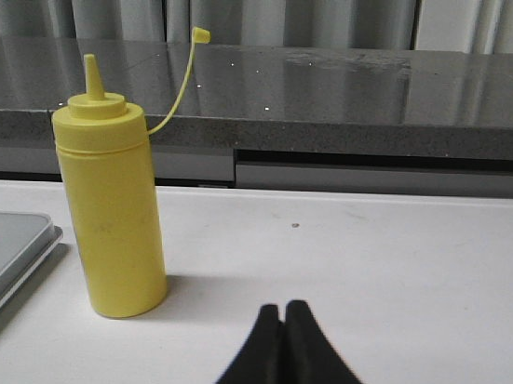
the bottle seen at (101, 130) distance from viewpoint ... 30.1 cm
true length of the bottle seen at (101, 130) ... 19.9 cm
